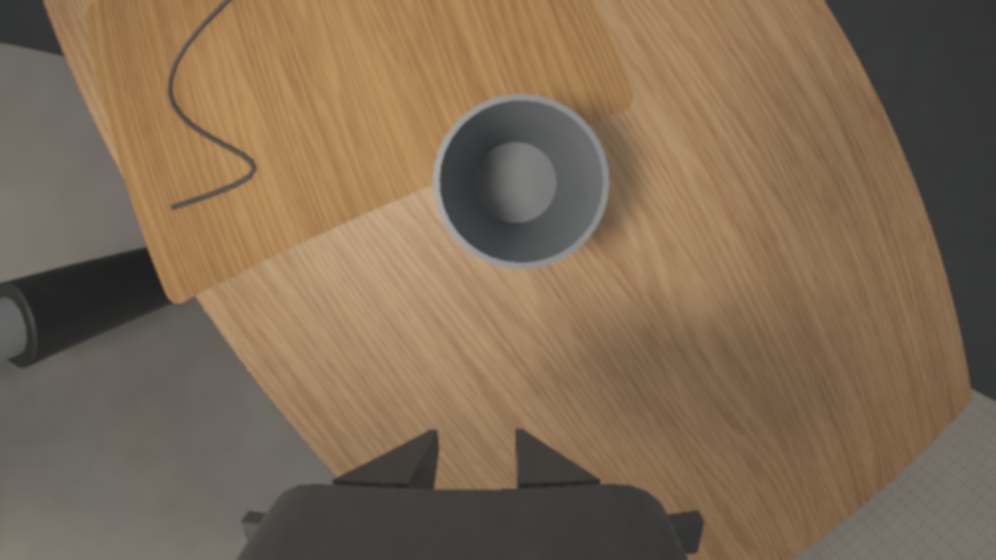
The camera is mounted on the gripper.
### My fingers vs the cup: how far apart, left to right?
Right: 0.8 in

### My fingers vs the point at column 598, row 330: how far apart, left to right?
Right: 3.0 in

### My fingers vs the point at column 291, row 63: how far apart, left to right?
Left: 5.5 in

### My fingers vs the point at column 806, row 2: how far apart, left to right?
Right: 9.8 in

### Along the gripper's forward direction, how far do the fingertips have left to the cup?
7.3 in

